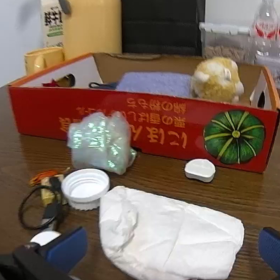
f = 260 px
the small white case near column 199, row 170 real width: 2.9 cm
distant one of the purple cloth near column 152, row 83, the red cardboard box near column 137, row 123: the purple cloth
